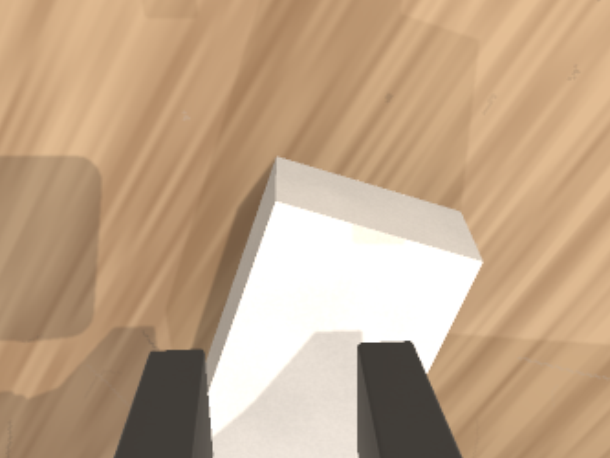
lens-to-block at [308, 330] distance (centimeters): 16.2
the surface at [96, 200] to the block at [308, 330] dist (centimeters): 5.3
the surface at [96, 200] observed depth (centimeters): 17.2
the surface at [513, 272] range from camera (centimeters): 18.2
